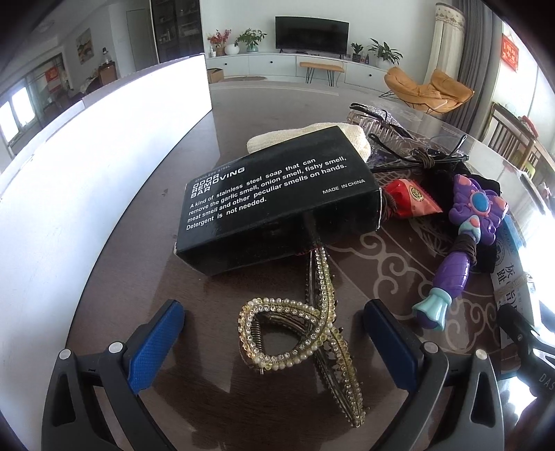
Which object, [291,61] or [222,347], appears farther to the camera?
[291,61]

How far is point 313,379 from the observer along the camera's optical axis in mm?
92

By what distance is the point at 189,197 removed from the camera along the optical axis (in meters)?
0.120

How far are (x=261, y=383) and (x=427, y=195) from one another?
0.548 feet

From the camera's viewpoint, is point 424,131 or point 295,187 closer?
point 295,187

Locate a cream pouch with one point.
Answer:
[280,137]

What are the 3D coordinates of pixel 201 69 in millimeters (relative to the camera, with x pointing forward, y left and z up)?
(220, 101, 245)

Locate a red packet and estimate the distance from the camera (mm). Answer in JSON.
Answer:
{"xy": [411, 201], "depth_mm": 126}

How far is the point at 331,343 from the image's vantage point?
0.265 ft

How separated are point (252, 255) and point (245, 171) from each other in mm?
46

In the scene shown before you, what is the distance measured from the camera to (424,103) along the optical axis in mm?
1136

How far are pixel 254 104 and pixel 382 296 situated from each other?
0.331 meters

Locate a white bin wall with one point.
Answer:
(87,180)

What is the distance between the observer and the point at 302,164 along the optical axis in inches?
3.97

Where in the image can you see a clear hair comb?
(371,123)

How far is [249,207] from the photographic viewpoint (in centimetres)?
9.8

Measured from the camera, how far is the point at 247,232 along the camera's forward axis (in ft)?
0.307

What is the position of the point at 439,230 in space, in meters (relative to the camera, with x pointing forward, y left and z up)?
(0.147, -0.149, 0.009)

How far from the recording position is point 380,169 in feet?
0.593

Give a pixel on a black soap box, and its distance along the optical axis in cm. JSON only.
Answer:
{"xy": [278, 198], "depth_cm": 9.5}

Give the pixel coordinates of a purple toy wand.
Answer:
[461,243]

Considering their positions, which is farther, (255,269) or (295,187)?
(255,269)

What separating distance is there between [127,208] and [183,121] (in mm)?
137
